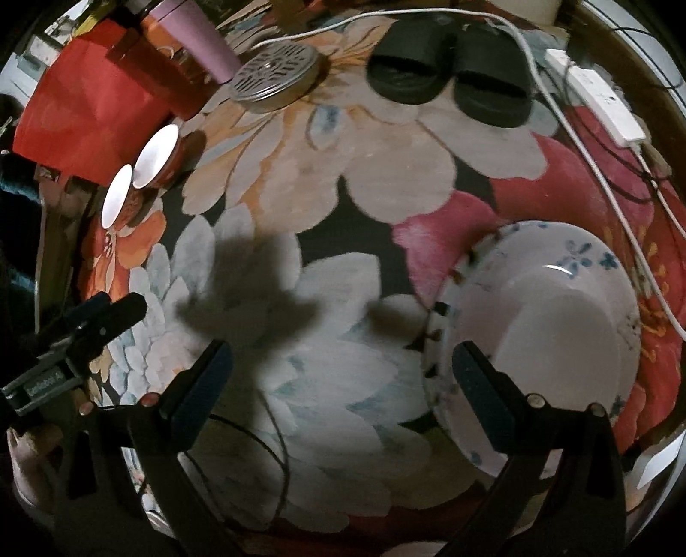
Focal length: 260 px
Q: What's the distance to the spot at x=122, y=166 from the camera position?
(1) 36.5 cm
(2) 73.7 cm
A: (1)
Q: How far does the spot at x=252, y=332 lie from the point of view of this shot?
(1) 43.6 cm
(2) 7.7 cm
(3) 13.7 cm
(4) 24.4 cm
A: (4)
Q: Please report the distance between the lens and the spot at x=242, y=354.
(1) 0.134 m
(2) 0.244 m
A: (2)
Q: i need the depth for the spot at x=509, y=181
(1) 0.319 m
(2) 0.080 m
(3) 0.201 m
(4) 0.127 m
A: (3)
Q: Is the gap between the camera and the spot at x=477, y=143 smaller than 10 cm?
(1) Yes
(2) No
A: (2)
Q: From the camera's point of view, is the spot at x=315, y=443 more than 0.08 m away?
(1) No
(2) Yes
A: (2)
